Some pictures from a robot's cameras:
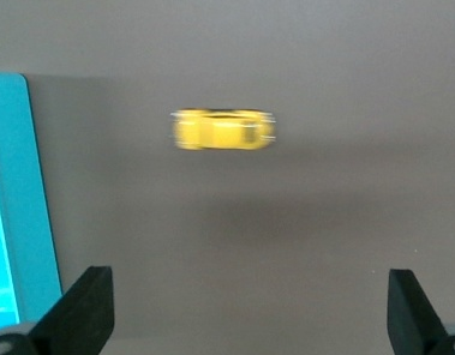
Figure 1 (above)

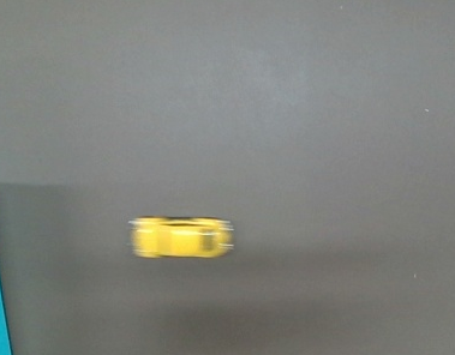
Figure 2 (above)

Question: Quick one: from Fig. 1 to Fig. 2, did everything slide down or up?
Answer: down

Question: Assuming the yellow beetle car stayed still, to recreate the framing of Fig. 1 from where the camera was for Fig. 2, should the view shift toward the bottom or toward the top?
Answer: toward the bottom

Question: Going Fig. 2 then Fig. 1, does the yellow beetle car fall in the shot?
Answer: no

